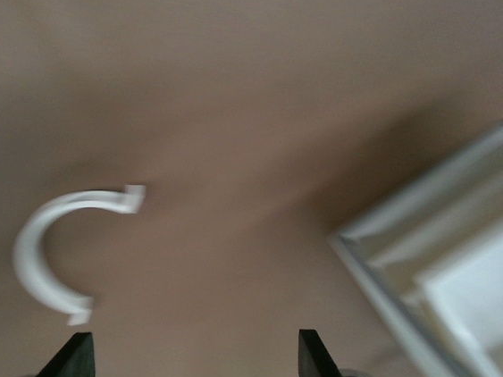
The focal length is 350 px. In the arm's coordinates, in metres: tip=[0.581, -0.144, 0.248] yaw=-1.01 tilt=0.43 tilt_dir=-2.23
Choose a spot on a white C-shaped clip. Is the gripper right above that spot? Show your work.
White C-shaped clip: pixel (28, 251)
Where the gripper would land: (173, 157)
Offset right in the picture ≈ -0.174 m
Offset up in the picture ≈ -0.094 m
Picture right, in the arm's axes = (cos(yaw), sin(yaw)) = (cos(-1.01), sin(-1.01)) = (0.532, -0.847)
Picture up, in the arm's axes = (-sin(yaw), cos(yaw)) = (0.847, 0.532)
Move = offset right * picture right + offset up * picture up = -0.174 * (0.532, -0.847) + (-0.094) * (0.847, 0.532) = (-0.172, 0.097) m
Goal = tip + move = (0.581, -0.144) + (-0.172, 0.097) = (0.409, -0.047) m
Distance to move = sqrt((-0.172)^2 + 0.097^2) = 0.197 m
Lined up (within 0.02 m)? 0.197 >= 0.02, so no
